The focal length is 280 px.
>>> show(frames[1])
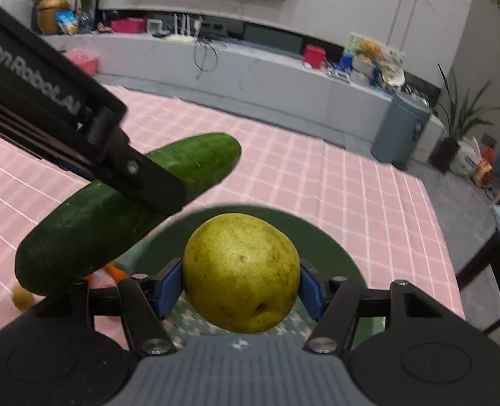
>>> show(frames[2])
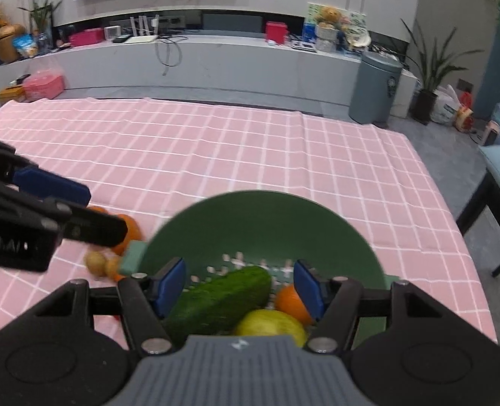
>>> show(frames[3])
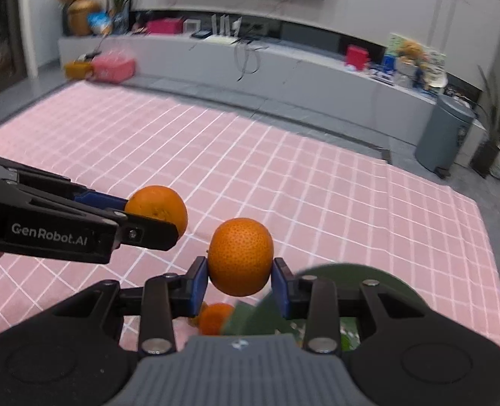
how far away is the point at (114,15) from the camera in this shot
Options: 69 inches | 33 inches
69 inches
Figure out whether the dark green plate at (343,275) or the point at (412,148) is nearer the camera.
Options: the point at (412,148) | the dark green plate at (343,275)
the dark green plate at (343,275)
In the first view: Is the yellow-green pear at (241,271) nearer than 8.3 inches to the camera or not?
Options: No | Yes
Yes
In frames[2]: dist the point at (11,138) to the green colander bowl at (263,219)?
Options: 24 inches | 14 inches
24 inches
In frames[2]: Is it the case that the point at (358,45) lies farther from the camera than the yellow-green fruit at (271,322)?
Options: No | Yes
Yes
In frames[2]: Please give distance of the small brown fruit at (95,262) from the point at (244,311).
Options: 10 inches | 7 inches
7 inches
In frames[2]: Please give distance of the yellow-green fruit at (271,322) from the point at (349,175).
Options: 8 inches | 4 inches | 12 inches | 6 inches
12 inches
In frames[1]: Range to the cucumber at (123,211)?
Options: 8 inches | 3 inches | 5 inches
5 inches
